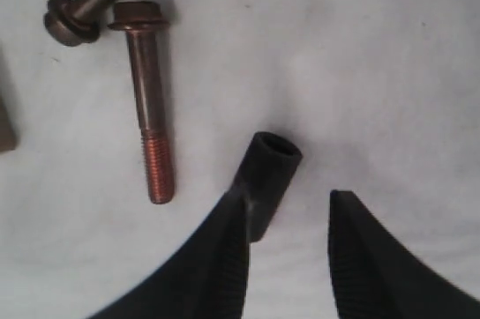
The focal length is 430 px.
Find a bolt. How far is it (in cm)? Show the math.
Location: (139, 19)
Edge pixels: (133, 2), (172, 167)
Apparent size = sqrt((172 - 133)^2 + (167 - 2)^2) = 170 px
Actual size ≈ 6.1 cm
Distance from the camera = focal length * actual size / apparent size = 430 * 6.1 / 170 = 15.4 cm
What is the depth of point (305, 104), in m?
0.146
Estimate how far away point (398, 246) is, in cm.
8.7
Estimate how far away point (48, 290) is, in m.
0.196
